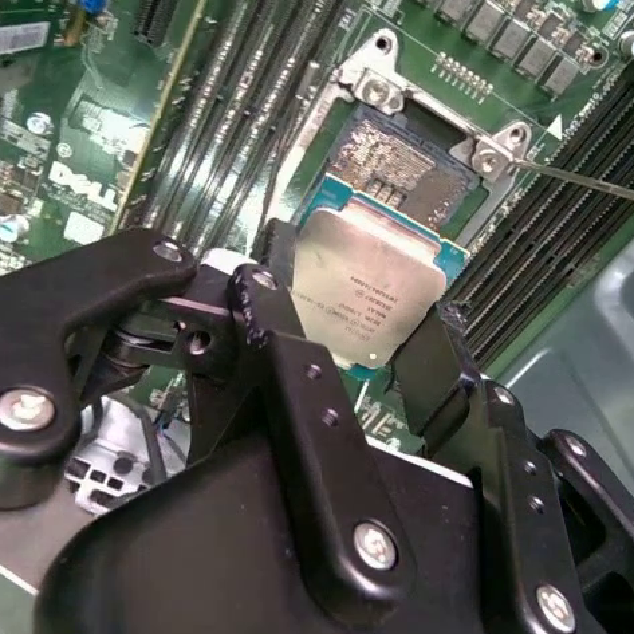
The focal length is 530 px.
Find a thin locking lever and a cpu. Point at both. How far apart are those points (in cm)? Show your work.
Thin locking lever: at (590, 181), depth: about 14.4 cm
Cpu: at (369, 282), depth: about 14.5 cm
Gap in the image plane: about 6.7 cm
Depth gap = 14.5 - 14.4 = 0.1 cm
Distance = sqrt(gap in the image plane^2 + depth gap^2) = sqrt(6.7^2 + 0.1^2) = 6.7 cm
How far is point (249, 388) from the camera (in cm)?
8.9
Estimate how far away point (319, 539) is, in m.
0.06
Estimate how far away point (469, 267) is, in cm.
21.0
